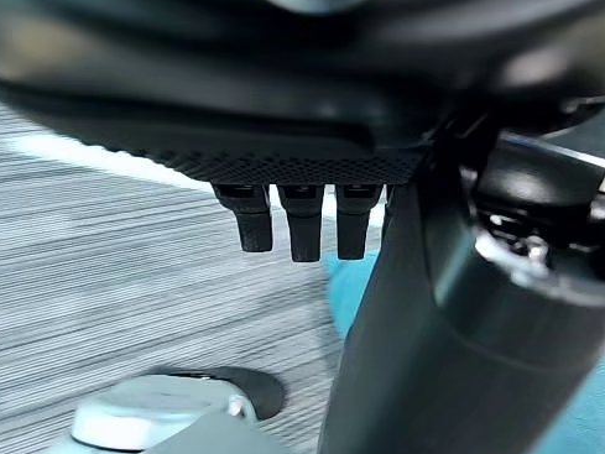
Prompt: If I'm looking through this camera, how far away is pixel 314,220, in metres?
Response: 0.159 metres

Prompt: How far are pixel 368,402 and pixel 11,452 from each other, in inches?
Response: 24.4 inches

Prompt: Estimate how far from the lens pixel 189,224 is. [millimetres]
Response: 597 millimetres

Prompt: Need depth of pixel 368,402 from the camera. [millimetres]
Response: 78 millimetres

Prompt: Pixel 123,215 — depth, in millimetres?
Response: 588 millimetres

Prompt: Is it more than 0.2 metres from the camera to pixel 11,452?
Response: yep

